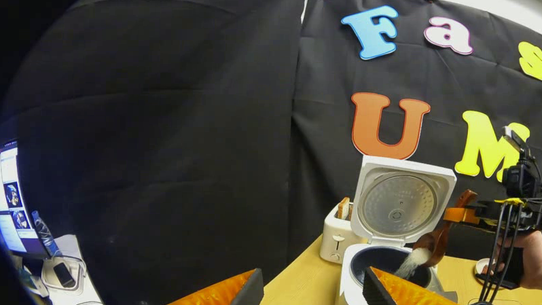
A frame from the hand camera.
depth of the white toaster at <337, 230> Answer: The z-distance from the camera to the white toaster at <337, 230> is 0.534 m.
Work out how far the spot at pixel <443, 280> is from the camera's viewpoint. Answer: The spot at pixel <443, 280> appears at a camera distance of 0.378 m.
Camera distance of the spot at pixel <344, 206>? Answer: The depth of the spot at pixel <344, 206> is 0.603 m.
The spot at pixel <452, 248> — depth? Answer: The distance from the camera to the spot at pixel <452, 248> is 0.549 m.
